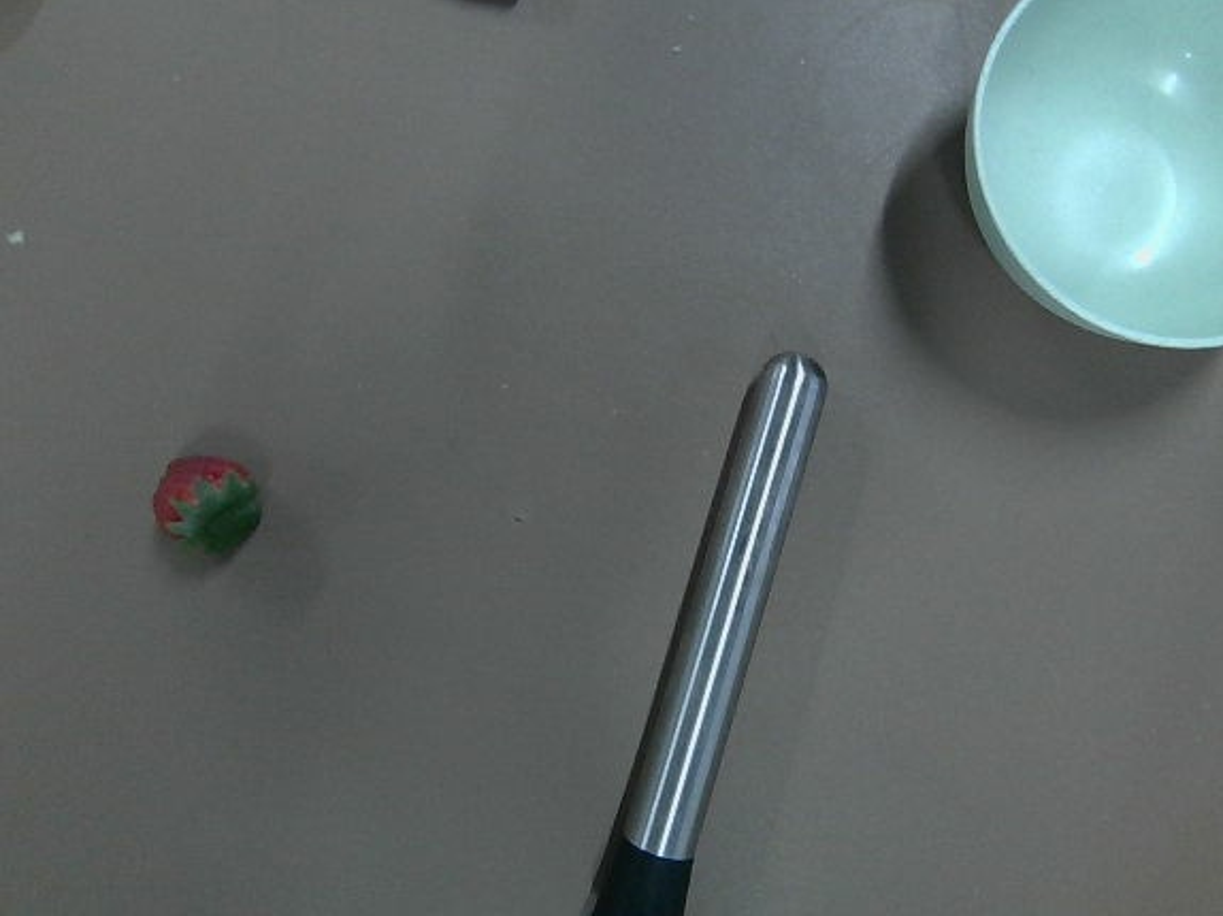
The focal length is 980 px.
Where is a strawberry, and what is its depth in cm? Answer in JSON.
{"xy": [205, 501], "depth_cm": 31.8}
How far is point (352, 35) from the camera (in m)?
0.359
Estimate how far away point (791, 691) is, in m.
0.348
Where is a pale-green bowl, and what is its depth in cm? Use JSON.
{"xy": [1166, 126], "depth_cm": 35.5}
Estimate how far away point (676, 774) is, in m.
0.324
